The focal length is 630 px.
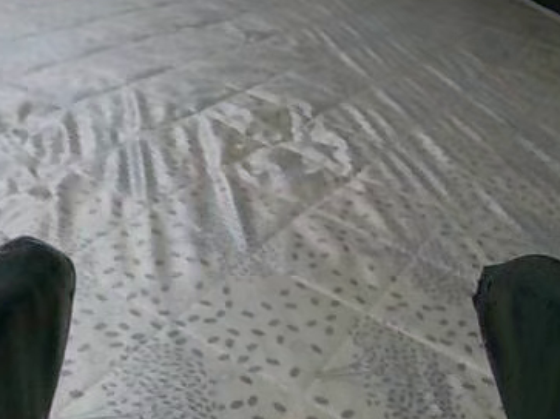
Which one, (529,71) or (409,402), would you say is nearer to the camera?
(409,402)

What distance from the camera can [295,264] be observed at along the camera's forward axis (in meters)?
0.475

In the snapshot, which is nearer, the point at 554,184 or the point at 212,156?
the point at 212,156

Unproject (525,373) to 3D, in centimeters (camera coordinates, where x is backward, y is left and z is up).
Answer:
(-9.0, -3.5, -2.3)

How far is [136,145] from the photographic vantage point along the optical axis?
23.13 inches

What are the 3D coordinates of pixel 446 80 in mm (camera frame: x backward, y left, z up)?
(-941, -240, 185)

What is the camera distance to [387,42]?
3.471 ft

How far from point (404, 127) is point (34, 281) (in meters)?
0.704

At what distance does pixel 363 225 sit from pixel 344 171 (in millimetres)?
97

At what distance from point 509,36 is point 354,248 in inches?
36.53

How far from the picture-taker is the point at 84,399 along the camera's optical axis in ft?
1.087

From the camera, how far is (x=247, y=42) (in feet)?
2.995

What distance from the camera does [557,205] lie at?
65.8cm

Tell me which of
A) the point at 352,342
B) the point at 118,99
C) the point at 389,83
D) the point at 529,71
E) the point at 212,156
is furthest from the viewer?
the point at 529,71

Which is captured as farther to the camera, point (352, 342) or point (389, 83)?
point (389, 83)

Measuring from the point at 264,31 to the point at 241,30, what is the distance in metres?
0.037

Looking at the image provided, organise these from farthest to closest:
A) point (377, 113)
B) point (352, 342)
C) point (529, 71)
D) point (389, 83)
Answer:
point (529, 71) → point (389, 83) → point (377, 113) → point (352, 342)

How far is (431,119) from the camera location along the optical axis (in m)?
0.791

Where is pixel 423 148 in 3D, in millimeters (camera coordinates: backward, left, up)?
(-712, -158, 66)

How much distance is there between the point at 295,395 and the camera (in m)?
0.367

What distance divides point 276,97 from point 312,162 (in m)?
0.155

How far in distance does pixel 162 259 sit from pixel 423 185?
0.974 feet

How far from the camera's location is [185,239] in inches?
18.70
